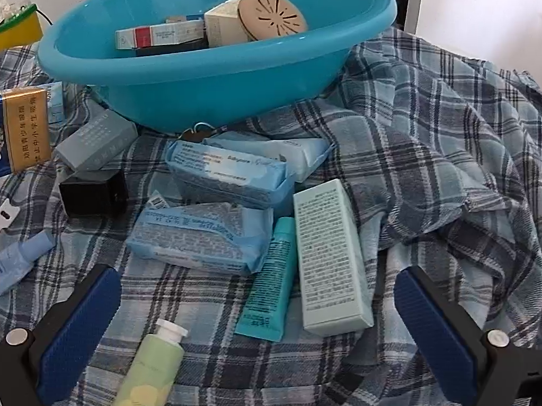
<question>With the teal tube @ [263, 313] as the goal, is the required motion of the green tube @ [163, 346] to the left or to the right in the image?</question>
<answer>right</answer>
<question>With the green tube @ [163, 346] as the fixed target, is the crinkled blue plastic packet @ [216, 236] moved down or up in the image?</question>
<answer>down</answer>
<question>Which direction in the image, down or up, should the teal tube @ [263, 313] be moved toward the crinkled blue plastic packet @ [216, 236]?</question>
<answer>up</answer>
